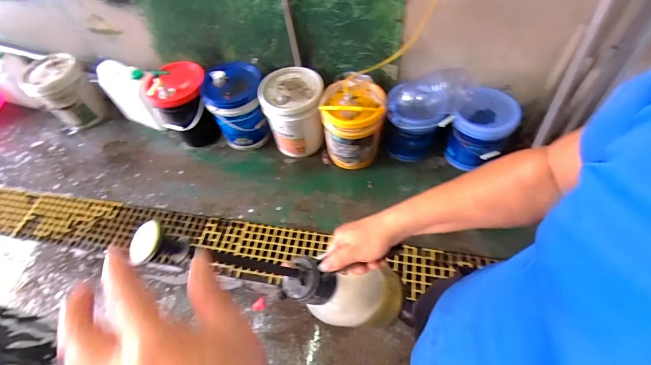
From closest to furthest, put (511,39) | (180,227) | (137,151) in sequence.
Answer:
(511,39) < (180,227) < (137,151)

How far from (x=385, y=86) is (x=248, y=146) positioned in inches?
32.56

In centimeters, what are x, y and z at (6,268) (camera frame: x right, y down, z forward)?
(-157.9, 42.4, 163.8)

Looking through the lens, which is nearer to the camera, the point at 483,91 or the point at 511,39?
the point at 511,39

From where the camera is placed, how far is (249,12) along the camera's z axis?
1.599 m

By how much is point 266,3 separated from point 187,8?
14.68 inches

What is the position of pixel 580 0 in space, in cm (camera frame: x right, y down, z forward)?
(104.2, -74.6, 144.0)

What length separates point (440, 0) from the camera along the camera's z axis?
137.4cm

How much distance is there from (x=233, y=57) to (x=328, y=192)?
89.6 centimetres

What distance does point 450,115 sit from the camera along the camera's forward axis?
159.8 centimetres

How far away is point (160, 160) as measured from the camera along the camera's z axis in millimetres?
1929

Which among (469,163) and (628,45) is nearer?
(628,45)

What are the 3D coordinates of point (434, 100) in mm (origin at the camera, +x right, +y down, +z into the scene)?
(495, -376, 1578)

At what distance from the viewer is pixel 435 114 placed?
1.600 m

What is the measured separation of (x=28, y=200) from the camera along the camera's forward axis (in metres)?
1.856

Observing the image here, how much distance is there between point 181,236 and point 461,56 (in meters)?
1.609

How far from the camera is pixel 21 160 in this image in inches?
78.98

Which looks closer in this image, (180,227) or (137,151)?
(180,227)

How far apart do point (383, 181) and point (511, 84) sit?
30.95 inches

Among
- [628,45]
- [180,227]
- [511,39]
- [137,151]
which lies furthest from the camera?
[137,151]

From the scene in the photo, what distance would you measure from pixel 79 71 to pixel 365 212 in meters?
1.826

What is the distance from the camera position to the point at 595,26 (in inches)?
51.28

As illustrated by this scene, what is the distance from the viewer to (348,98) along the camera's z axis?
156.4 cm
